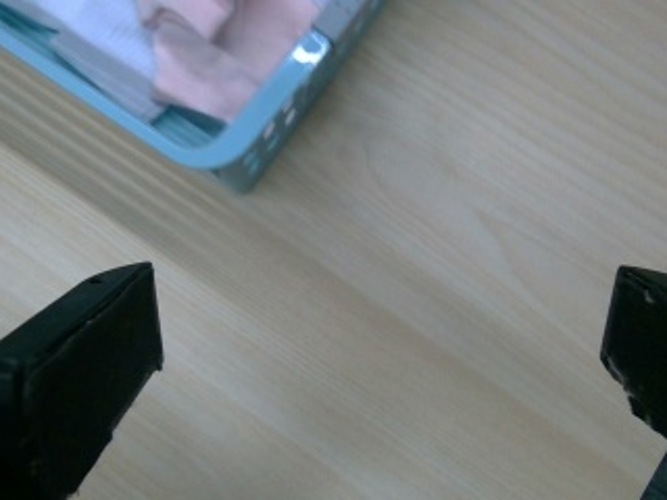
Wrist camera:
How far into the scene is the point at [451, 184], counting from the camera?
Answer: about 24.0 centimeters
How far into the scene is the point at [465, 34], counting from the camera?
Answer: about 24.9 centimeters
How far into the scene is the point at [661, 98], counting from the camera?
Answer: about 24.6 centimeters
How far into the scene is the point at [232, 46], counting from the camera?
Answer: about 22.1 centimeters
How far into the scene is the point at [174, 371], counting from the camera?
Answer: about 22.9 centimeters
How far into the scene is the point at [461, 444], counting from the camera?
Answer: about 22.5 centimeters
